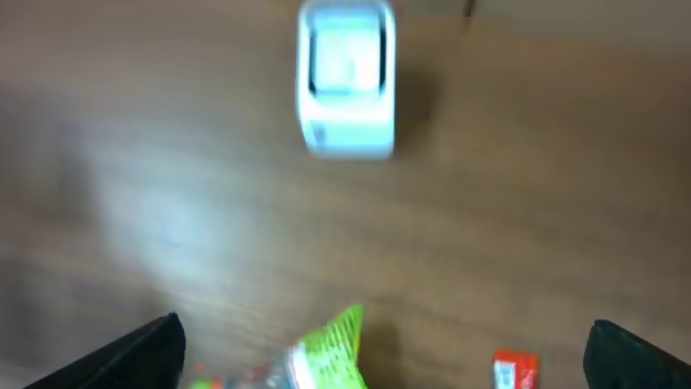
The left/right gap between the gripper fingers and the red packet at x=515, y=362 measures 10.8 centimeters right.
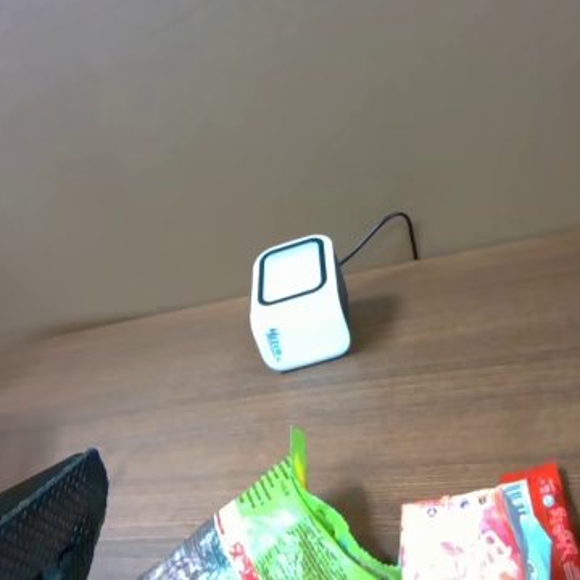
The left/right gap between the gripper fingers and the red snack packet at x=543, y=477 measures 10.5 centimeters right.
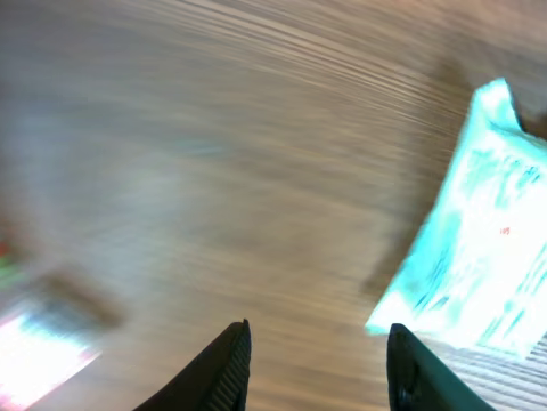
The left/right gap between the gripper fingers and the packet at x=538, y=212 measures 8.6 centimeters right.
